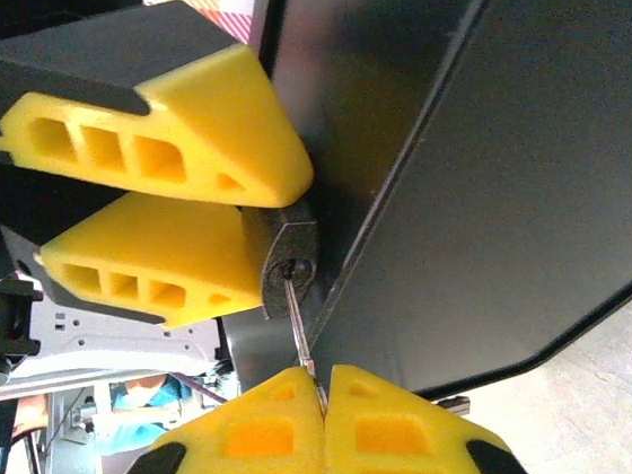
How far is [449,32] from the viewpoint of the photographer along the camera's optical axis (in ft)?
0.205

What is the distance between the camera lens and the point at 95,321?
1.320ft

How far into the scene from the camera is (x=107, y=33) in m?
0.094

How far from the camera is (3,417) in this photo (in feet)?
2.714

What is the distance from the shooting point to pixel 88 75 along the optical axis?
81 mm

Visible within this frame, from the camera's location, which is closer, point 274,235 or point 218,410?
point 218,410

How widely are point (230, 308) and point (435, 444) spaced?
7.2cm

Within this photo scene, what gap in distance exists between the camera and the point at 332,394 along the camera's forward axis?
79 mm

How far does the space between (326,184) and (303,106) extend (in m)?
0.022

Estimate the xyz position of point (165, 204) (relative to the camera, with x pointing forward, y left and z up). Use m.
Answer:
(0.135, 0.046, 0.010)

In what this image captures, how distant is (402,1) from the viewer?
0.069 m

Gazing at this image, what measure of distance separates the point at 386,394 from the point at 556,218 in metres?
0.068

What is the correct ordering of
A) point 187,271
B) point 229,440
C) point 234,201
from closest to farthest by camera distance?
point 229,440 < point 234,201 < point 187,271

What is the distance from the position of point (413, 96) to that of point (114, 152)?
0.064 m

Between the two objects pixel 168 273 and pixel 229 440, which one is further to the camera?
pixel 168 273

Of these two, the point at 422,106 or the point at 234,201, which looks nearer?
the point at 422,106

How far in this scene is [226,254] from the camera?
123 mm

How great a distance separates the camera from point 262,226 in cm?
10.4

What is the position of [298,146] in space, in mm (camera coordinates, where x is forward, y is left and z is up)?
(104, 4, 22)

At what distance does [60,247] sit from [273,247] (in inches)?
2.43

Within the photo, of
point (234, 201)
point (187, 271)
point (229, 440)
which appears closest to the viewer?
point (229, 440)

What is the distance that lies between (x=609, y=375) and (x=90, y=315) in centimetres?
39.4

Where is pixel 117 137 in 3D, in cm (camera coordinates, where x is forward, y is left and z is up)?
(9.4, 4.2, 2.1)
